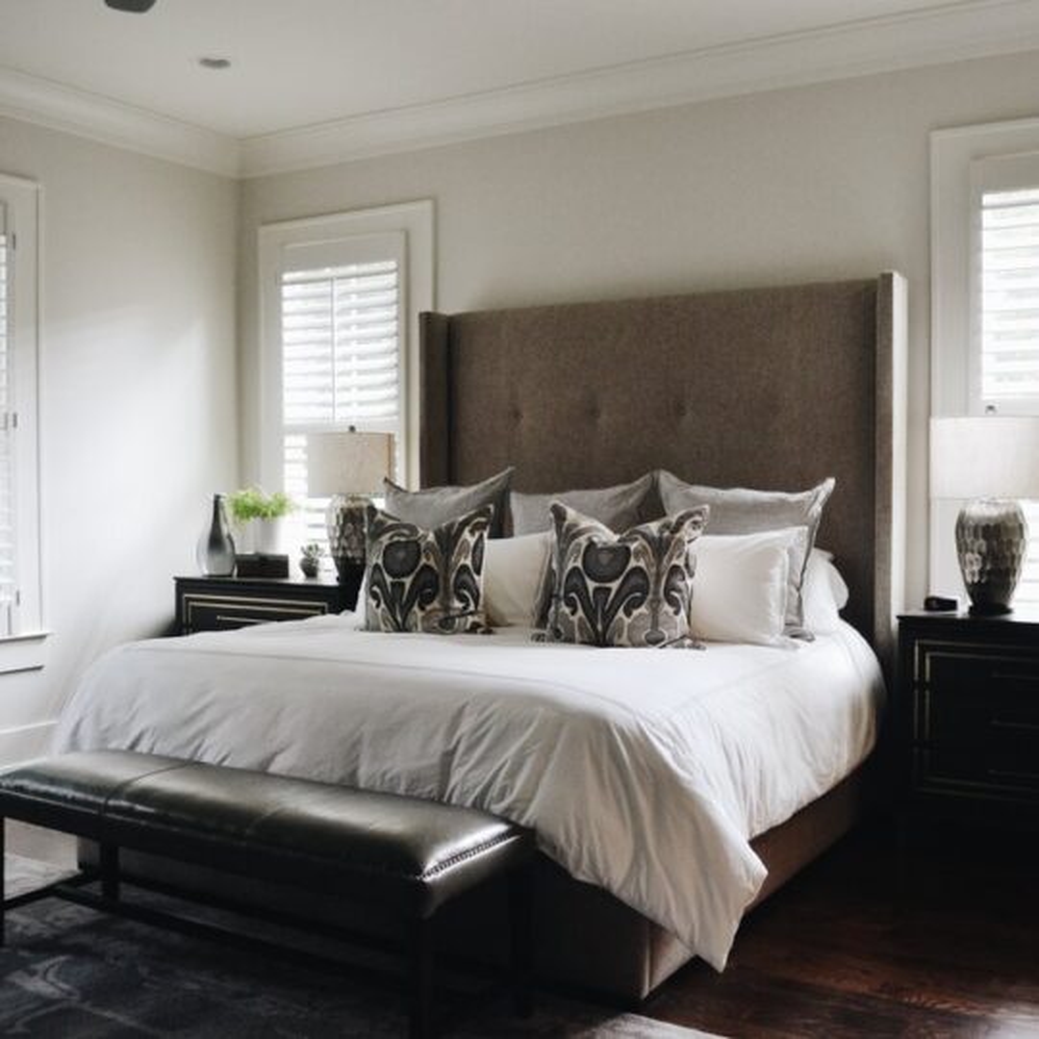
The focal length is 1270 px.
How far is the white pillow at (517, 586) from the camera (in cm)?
412.9
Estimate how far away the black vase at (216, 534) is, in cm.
541.4
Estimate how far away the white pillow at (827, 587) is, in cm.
408.2
